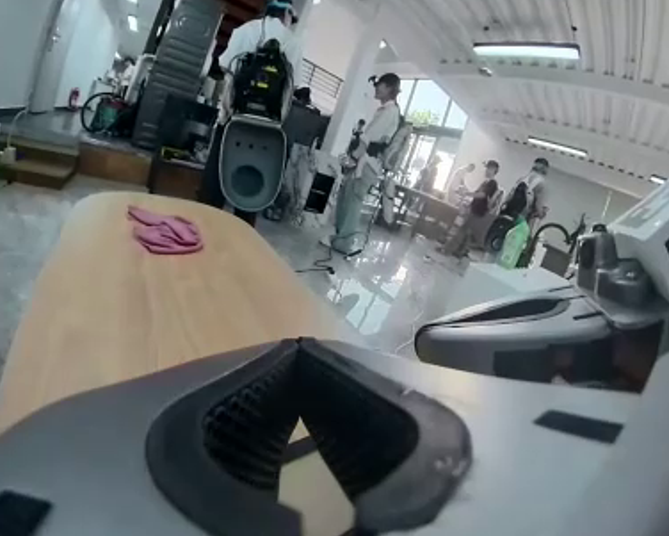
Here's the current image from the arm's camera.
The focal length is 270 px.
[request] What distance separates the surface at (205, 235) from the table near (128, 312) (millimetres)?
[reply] About 338 mm apart.
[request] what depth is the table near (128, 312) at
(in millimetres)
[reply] I'd estimate 301 mm.
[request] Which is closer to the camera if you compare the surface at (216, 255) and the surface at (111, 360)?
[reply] The surface at (111, 360) sits closer.
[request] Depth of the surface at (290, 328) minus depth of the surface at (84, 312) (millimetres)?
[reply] It's 181 mm deeper.
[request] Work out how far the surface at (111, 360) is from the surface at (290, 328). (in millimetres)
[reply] roughly 263 mm
